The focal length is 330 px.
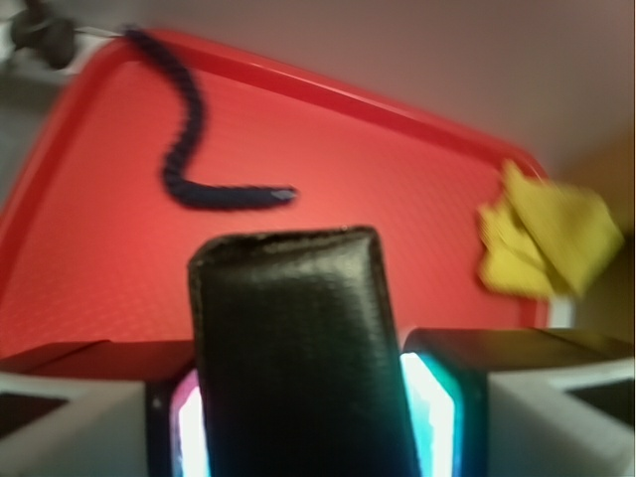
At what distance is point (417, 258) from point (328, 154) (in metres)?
0.114

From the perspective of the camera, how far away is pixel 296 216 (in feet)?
0.854

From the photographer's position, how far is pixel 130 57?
0.863 feet

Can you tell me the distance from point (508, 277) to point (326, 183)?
0.548 ft

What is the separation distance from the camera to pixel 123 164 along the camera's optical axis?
0.250m

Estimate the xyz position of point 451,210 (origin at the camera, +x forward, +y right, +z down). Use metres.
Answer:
(0.282, 0.130, -0.029)

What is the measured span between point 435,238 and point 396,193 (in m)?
0.050

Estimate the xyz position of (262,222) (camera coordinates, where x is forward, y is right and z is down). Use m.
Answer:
(0.255, -0.030, -0.016)

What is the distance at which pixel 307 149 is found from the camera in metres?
0.273

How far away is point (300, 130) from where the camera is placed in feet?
0.901

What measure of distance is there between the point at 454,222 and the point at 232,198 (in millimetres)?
188

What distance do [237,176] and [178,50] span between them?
0.116 m

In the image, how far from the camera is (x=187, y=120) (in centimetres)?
25.9

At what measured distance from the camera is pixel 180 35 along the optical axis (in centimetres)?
25.8

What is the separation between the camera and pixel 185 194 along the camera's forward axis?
24.5 cm

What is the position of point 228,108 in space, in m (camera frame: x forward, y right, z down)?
(0.268, -0.061, -0.111)

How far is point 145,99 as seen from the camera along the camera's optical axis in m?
0.261

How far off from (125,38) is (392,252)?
285 millimetres
